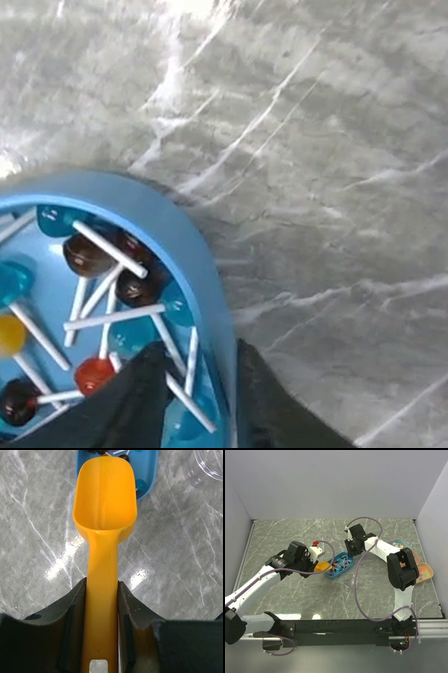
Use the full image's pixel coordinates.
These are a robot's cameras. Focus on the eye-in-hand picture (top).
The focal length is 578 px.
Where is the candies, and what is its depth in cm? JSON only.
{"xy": [3, 288], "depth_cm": 17.6}
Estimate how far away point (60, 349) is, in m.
0.189
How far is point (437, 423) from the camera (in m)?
0.188
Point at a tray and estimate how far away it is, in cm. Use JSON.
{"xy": [211, 281], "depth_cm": 16.8}
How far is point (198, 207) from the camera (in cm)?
17.3
